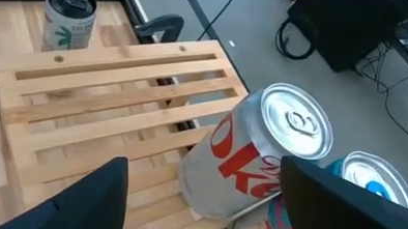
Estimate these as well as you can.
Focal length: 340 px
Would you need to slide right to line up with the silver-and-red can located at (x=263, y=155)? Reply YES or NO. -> YES
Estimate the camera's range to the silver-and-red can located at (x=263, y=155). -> 0.20 m
